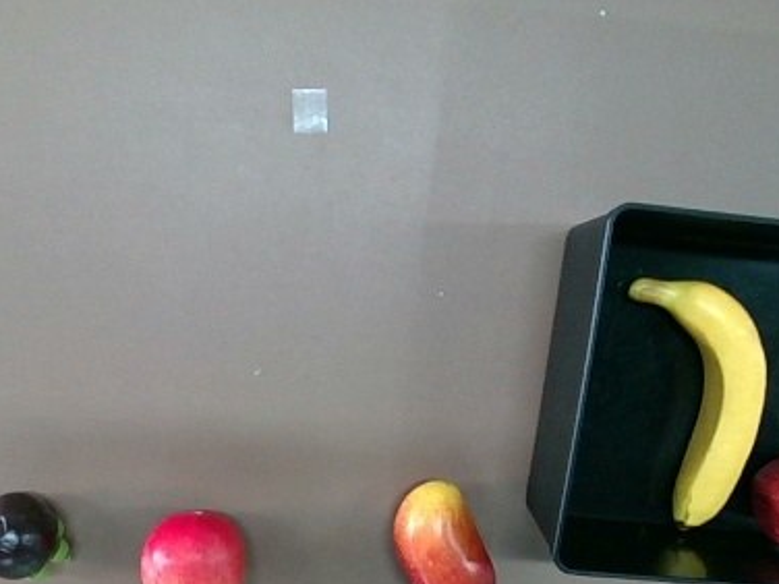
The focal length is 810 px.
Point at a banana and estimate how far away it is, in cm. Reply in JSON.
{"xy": [715, 319], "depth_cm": 56.3}
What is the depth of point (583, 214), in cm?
58.1
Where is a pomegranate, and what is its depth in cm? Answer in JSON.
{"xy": [195, 547], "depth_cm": 56.3}
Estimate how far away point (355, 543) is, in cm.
62.3
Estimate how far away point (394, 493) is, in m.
0.616
